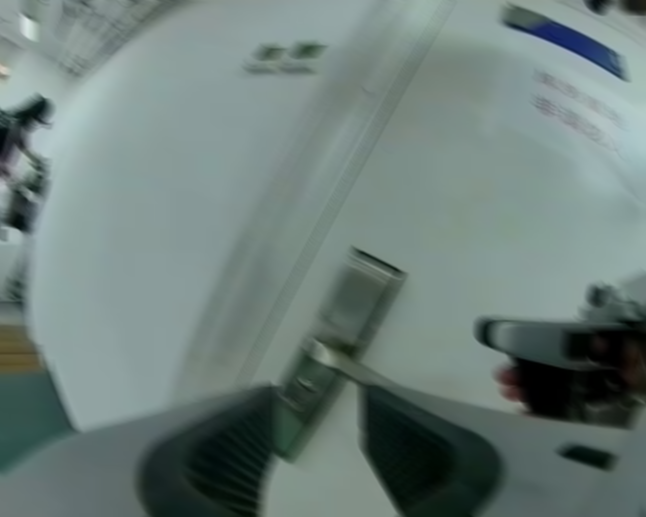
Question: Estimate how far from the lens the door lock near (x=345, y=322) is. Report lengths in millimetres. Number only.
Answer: 297

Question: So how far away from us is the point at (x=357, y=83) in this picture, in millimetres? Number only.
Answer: 346

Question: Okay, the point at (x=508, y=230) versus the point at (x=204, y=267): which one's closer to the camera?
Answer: point at (x=508, y=230)

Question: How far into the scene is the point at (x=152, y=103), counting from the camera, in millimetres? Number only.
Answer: 644

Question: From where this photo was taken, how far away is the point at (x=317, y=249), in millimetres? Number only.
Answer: 335

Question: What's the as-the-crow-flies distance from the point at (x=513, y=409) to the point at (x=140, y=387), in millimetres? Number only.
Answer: 695

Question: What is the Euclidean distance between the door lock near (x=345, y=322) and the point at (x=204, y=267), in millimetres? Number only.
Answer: 266

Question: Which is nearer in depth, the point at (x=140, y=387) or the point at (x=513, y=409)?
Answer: point at (x=513, y=409)

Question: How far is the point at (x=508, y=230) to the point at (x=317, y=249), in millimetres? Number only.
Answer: 258

